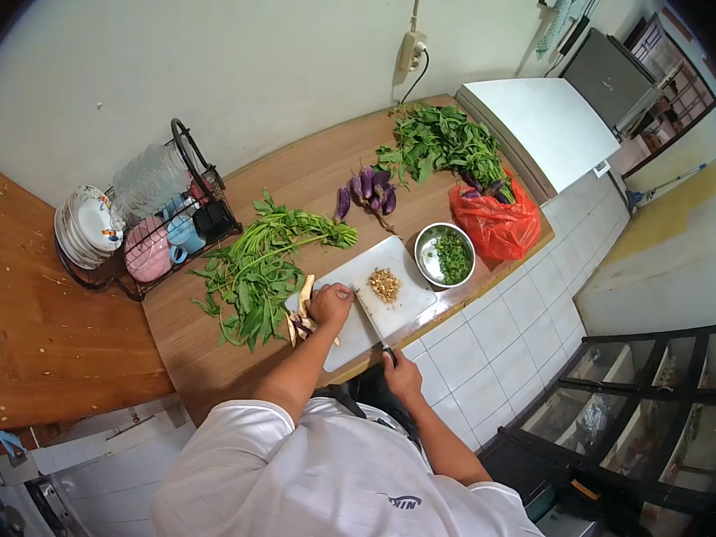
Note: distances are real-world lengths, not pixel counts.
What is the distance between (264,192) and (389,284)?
1.545 ft

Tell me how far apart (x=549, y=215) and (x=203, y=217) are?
2.240 meters

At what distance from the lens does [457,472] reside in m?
0.364

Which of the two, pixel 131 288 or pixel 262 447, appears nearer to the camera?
pixel 262 447

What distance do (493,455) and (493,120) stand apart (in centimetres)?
159.5

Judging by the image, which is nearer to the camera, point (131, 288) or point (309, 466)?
point (309, 466)

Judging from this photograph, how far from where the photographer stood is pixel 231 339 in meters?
0.682

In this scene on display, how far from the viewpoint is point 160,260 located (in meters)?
0.641

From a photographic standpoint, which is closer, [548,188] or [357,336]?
[357,336]

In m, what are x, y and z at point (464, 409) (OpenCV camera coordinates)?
(0.649, 0.836, 1.410)

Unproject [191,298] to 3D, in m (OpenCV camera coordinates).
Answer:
(-0.487, 0.083, 0.697)

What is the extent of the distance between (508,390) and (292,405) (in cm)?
156.8

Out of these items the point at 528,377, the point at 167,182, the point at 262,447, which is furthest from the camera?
the point at 528,377

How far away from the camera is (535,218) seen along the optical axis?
0.685 meters

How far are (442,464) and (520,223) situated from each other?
66.1cm

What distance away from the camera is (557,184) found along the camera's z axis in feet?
2.586

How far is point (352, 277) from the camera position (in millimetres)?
749

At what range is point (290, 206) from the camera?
798 millimetres

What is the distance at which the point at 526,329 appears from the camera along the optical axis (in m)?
1.547

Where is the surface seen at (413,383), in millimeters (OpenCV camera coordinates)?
(129, 262, 583)

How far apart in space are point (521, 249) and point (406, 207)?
36.1 centimetres

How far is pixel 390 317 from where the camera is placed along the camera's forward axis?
733 mm

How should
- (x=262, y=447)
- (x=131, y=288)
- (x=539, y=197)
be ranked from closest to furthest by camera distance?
(x=262, y=447) < (x=131, y=288) < (x=539, y=197)
